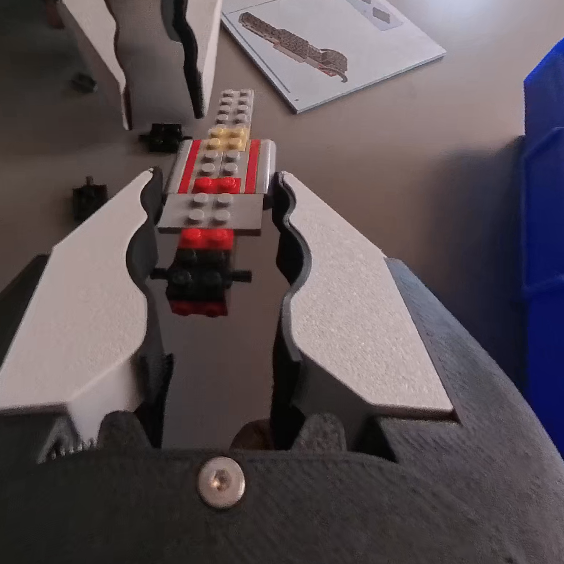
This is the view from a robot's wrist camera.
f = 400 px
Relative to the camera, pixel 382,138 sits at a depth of 22.9 cm.
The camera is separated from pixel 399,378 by 7.6 cm.
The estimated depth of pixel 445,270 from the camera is 20.7 cm.
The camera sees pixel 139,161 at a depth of 19.0 cm.
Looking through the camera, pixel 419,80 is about 25.3 cm away.
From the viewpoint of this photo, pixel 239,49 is 23.3 cm away.
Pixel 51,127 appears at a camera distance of 18.5 cm.
